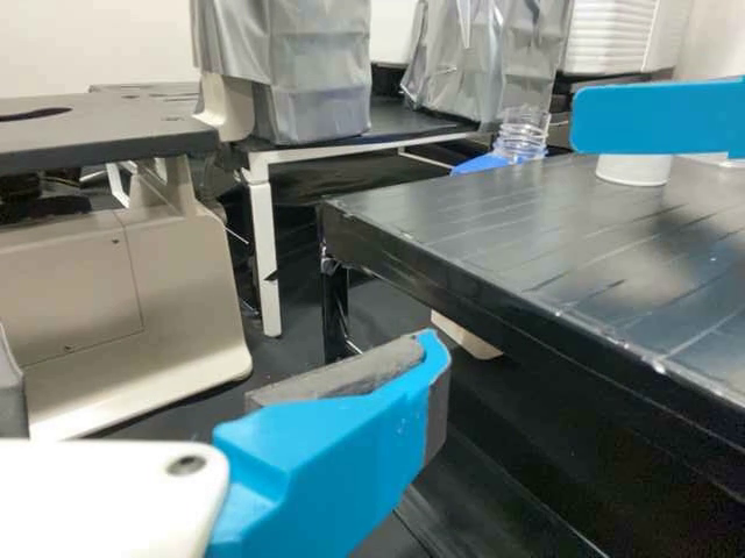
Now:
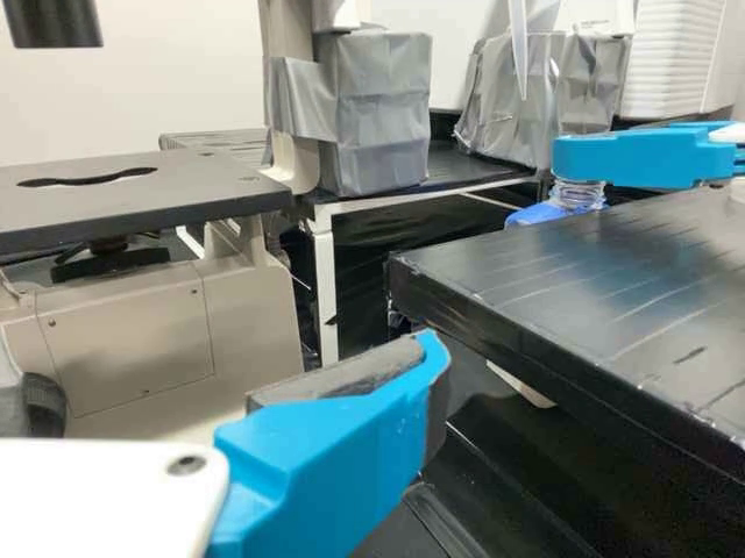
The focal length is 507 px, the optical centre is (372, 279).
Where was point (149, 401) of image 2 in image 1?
[72, 359]
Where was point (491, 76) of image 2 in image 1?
[436, 25]
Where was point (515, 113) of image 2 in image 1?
[459, 64]
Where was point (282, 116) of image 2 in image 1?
[210, 54]
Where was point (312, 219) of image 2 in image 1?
[247, 168]
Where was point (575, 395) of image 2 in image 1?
[500, 329]
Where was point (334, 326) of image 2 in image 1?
[275, 282]
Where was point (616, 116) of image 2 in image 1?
[559, 71]
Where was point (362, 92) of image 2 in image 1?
[297, 29]
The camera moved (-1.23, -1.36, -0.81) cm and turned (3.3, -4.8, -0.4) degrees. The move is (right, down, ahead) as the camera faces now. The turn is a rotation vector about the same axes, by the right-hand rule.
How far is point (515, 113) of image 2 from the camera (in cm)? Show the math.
In image 1: (459, 64)
Lens distortion: small
Corrected for the turn = (459, 64) rotated by (-3.3, 4.8, 0.4) degrees = (502, 95)
Parallax in y = 95 − 113 = -18 px
Pixels from centre = 95 − 279 = -184 px
Depth = (focal length × move down − pixels from centre × move ahead) ÷ parallax = (507 × (-1.36) − (-184) × (-0.81)) ÷ (-18) = (-689.52 − 149.04) ÷ (-18) = -838.56 ÷ (-18) = 46.6 cm
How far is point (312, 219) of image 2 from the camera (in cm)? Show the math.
In image 1: (247, 168)
Lens distortion: small
Corrected for the turn = (247, 168) rotated by (-3.3, 4.8, 0.4) degrees = (293, 199)
Parallax in y = 199 − 219 = -20 px
Pixels from centre = 199 − 279 = -80 px
Depth = (focal length × move down − pixels from centre × move ahead) ÷ parallax = (507 × (-1.36) − (-80) × (-0.81)) ÷ (-20) = (-689.52 − 64.8) ÷ (-20) = -754.32 ÷ (-20) = 37.7 cm
